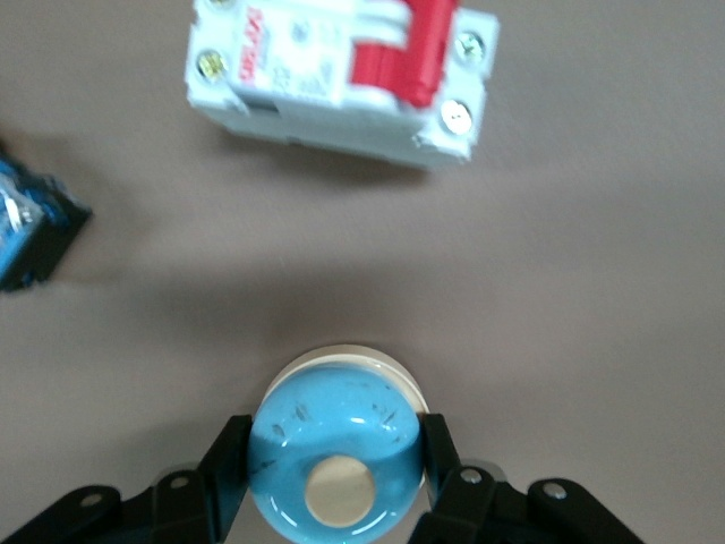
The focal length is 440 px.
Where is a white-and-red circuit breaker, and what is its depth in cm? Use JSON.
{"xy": [343, 75], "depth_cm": 9.0}
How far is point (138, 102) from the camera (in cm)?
14.6
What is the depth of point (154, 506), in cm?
10.3
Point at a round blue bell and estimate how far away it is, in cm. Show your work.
Location: (335, 464)
Edges: (250, 440), (422, 450)
Apparent size = sqrt((422 - 250)**2 + (450 - 440)**2) = 172 px
Actual size ~ 5.3 cm
Depth = focal length * actual size / apparent size = 440 * 5.3 / 172 = 13.6 cm
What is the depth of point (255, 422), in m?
0.14
